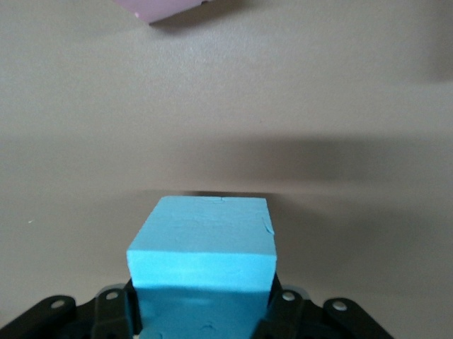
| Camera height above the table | 189 mm |
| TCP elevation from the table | 46 mm |
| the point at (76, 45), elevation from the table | 0 mm |
